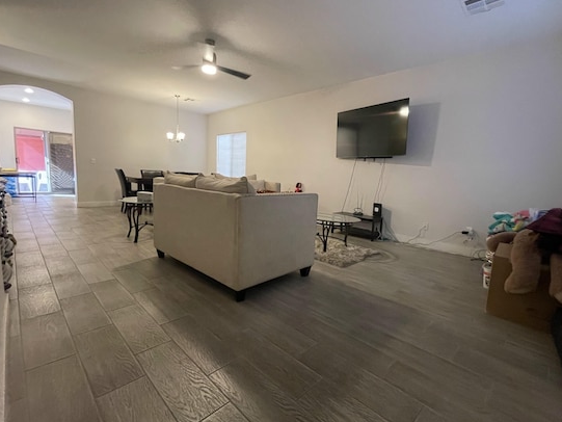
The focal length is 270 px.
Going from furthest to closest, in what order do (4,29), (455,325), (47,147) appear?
(47,147)
(4,29)
(455,325)

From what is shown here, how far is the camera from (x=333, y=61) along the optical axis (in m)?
3.79

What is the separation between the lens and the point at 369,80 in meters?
4.34

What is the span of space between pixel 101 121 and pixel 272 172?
4199mm

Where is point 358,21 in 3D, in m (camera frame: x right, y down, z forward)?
(0.84, -2.01, 2.75)

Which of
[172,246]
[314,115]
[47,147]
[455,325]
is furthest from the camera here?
[47,147]

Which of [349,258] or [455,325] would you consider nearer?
[455,325]

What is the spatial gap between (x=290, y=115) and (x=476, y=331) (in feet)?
16.3

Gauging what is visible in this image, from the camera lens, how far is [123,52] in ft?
13.1

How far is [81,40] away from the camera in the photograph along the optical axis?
3.69m

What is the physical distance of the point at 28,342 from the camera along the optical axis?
5.22 ft

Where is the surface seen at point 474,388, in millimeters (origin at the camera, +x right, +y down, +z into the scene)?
(961, 877, 1270)

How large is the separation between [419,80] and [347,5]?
1884mm

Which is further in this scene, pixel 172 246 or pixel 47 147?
pixel 47 147

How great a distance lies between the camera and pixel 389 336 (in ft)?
5.52

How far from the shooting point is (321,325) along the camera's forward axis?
5.85ft

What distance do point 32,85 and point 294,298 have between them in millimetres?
6906

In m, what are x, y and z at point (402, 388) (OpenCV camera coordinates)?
(0.60, 0.86, 1.27)

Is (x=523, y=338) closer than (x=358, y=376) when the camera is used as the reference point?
No

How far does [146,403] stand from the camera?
3.91 ft

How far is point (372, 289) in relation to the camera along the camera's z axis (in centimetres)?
236

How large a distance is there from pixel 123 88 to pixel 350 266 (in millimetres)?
6133

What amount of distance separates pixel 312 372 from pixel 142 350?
3.08 feet
